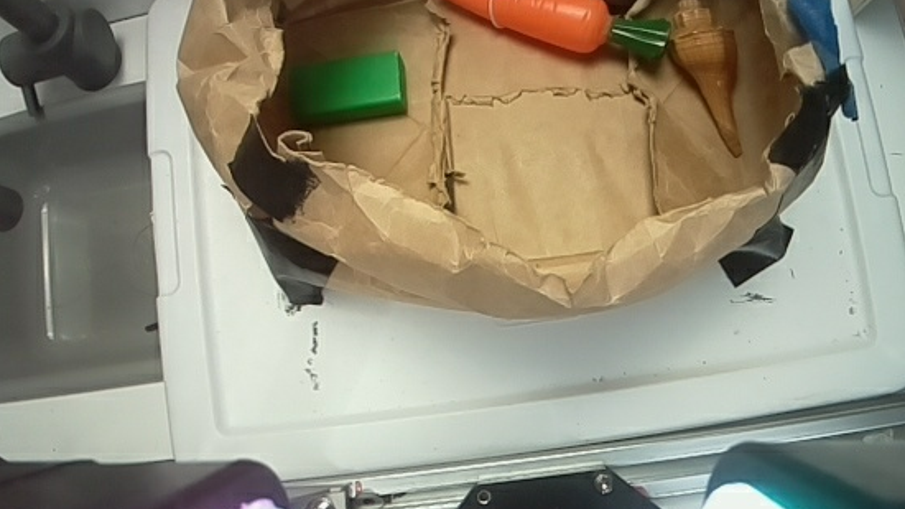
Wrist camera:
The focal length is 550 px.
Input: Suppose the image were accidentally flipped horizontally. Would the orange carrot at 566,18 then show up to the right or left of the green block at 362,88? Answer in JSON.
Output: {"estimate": "left"}
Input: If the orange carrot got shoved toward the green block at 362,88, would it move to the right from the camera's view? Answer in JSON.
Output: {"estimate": "no"}
